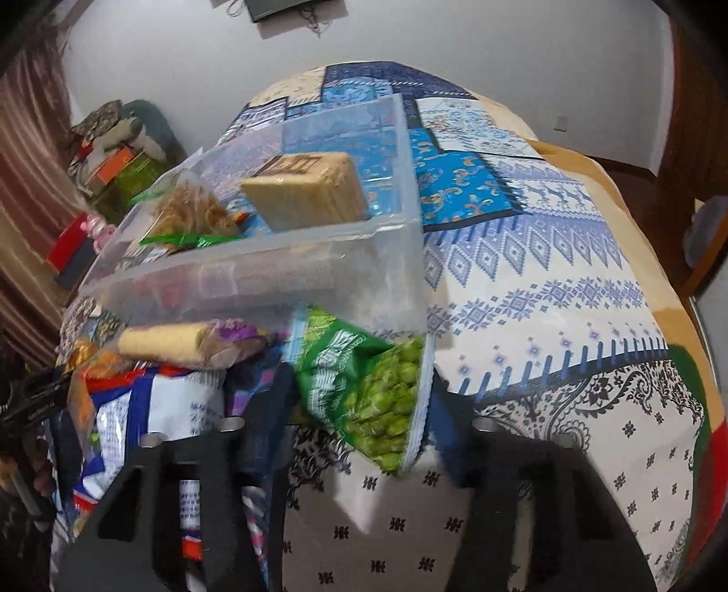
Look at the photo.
Question: Give the 3D distance separating the spot at (450,446) and the spot at (260,519). Answer in centimeters. Tell me briefly.
Answer: Best guess: 9.2 centimeters.

Question: Give the 3D distance separating the spot at (254,431) and the spot at (297,517). Answer in centimeters. Tell me briefly.
Answer: Best guess: 5.8 centimeters.

Question: Give the 3D distance separating the spot at (224,141) and the spot at (209,131). Answer in centimeters. Tell me briefly.
Answer: Best guess: 121.4 centimeters.

Question: Report the depth value at the spot at (450,446). Answer in centimeters. Tell me briefly.
Answer: 7.3 centimeters, roughly.

Question: Estimate the camera's range to the spot at (254,431). Answer in centimeters. Tell me briefly.
Answer: 7.3 centimeters, roughly.

Question: Roughly how much farther back than the spot at (260,519) is the spot at (209,131)? Answer in centimeters. Tell me briefly.
Answer: About 114.2 centimeters.

Question: How far from the camera would you say the spot at (224,141) is? Answer in centimeters. Tell me briefly.
Answer: About 42.3 centimeters.

